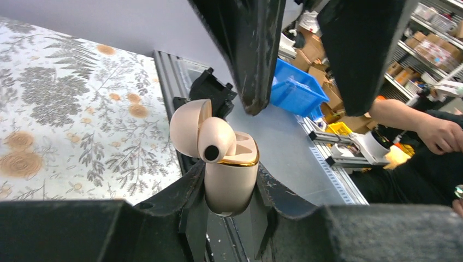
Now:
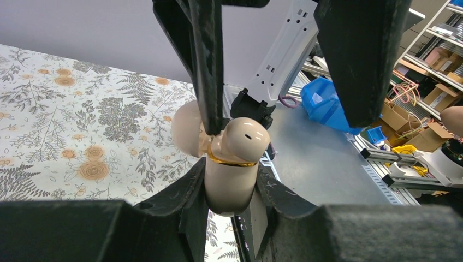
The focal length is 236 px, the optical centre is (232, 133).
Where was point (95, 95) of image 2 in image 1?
[14, 63]
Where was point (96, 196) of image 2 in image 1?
[28, 197]
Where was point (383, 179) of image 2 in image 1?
[326, 160]
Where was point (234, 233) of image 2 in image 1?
hidden
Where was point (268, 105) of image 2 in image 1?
[233, 88]
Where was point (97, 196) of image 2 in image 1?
[29, 196]
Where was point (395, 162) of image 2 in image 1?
[336, 144]
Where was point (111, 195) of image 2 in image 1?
[48, 194]
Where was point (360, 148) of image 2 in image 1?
[308, 130]
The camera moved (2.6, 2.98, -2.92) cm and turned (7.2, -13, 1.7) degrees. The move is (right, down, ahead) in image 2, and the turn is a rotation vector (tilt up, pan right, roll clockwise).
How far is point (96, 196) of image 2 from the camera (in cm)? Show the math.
Same point in image 1: (28, 197)
Lens distortion: small
With the camera's turn undone = (28, 197) rotated by (-7.2, 13, -1.7) degrees = (104, 223)
Disparity in y = 223 - 196 = 27 px
Pixels from centre = 223 - 133 = 90 px
Depth = (focal length × move down - pixels from centre × move ahead) / disparity = (236 × 2.98 - 90 × (-2.92)) / 27 = (703.28 - (-262.8)) / 27 = 966.08 / 27 = 35.8 cm
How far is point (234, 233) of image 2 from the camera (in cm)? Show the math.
Same point in image 1: hidden, so can't triangulate
Depth ≈ 40.3 cm
